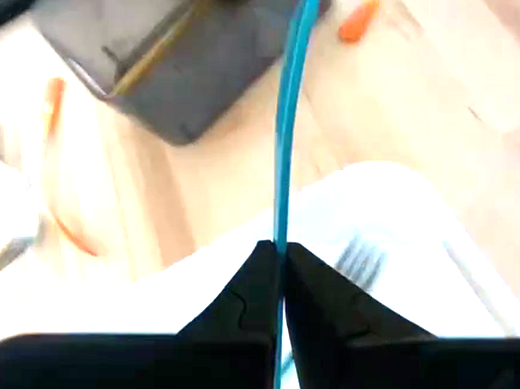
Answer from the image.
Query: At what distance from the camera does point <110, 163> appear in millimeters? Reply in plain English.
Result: Point <110, 163> sits about 309 mm away.
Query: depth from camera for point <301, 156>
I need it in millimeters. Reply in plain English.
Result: Maybe 261 mm.
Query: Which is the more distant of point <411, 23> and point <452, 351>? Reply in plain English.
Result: Point <411, 23> is further away.
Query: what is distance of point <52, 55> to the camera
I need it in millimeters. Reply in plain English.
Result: Somewhere near 382 mm.
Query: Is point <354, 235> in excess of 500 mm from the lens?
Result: no
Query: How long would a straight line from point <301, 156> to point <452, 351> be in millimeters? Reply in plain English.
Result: approx 230 mm
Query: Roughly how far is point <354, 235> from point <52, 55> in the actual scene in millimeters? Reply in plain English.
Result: Looks like 350 mm.
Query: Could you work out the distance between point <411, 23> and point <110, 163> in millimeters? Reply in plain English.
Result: 250 mm
